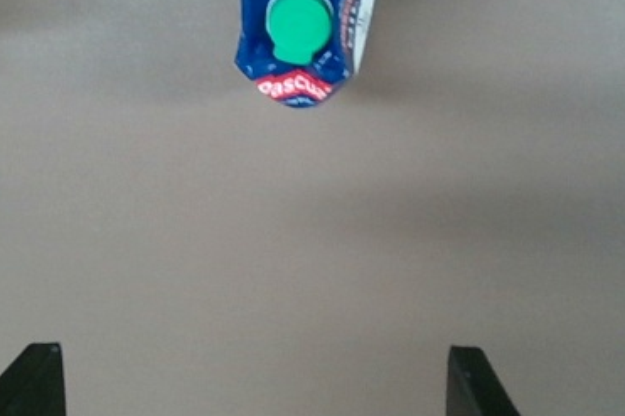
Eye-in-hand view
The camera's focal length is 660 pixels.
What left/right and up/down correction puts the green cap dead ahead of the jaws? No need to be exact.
right: 1 centimeter and up: 11 centimeters

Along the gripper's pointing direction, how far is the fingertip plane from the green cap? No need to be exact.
approx. 16 centimeters

